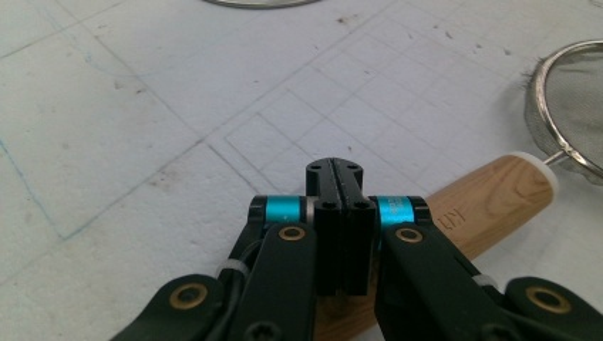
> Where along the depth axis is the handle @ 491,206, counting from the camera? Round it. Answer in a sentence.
The handle @ 491,206 is at a depth of 9 cm.
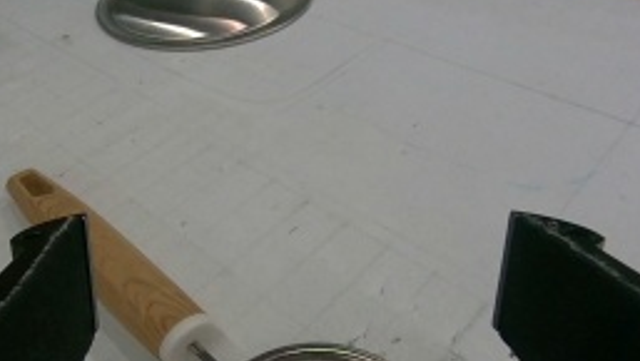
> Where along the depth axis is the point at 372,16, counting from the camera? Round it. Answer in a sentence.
The point at 372,16 is at a depth of 35 cm.
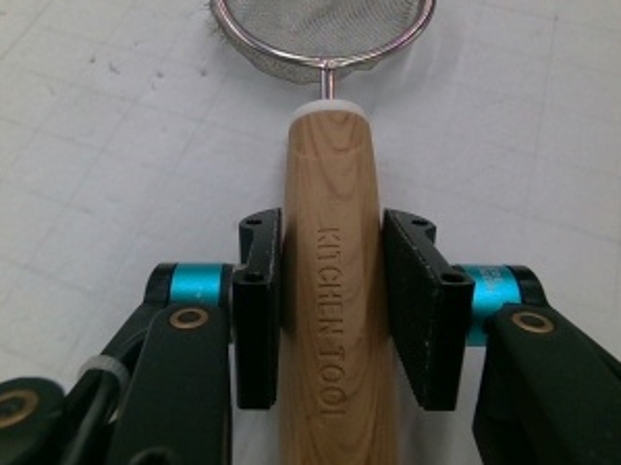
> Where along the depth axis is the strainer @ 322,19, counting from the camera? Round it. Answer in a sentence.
The strainer @ 322,19 is at a depth of 15 cm.
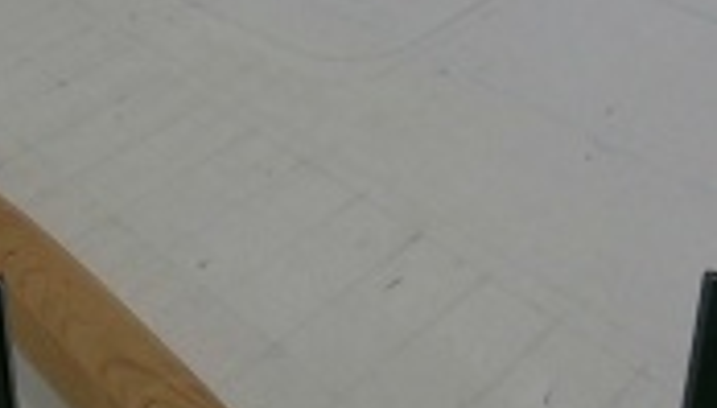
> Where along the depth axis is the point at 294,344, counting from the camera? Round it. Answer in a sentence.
The point at 294,344 is at a depth of 19 cm.
